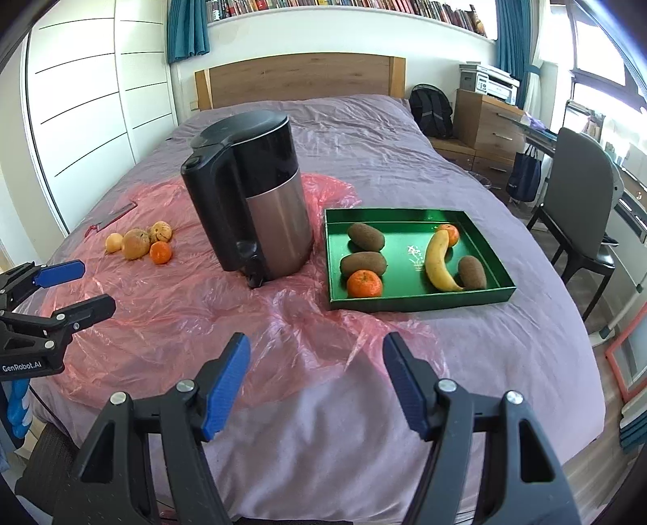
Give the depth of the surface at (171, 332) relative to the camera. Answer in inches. 11.9 in
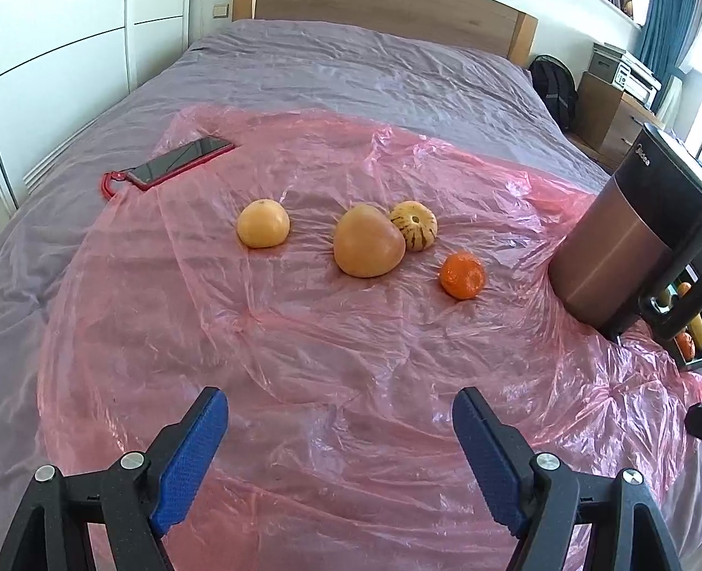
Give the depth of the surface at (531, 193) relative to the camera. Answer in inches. 18.3 in
